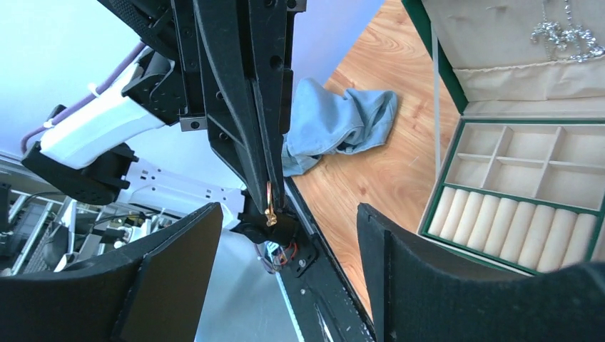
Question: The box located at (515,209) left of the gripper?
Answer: no

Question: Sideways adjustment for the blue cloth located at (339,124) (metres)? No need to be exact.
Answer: 0.08 right

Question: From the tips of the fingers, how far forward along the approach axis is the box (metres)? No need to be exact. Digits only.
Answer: 0.09

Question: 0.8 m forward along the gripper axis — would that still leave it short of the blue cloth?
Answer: no

